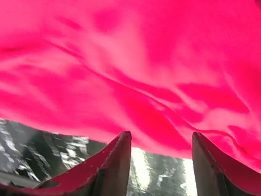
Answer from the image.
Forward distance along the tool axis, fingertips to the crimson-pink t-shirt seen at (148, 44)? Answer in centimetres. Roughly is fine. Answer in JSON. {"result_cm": 6}
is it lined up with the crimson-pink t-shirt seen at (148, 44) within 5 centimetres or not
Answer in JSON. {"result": true}
